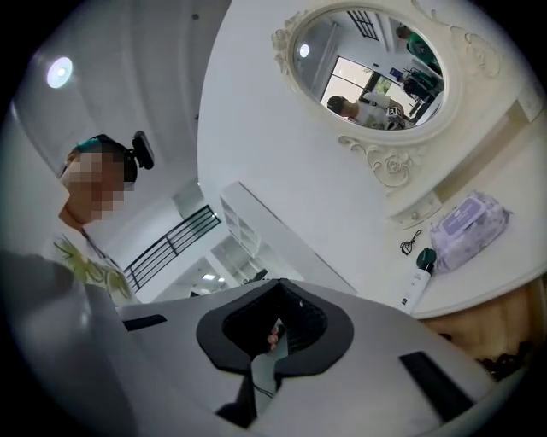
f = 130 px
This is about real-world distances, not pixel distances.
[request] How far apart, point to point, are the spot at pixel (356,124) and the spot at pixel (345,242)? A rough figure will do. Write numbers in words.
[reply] Seventy centimetres.
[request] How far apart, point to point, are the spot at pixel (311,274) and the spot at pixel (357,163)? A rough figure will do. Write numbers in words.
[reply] Ninety-three centimetres.
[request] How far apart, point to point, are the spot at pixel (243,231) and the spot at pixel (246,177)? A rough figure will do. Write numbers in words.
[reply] Sixty-two centimetres.
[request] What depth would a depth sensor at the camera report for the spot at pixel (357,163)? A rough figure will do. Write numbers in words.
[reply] Forty-eight centimetres.
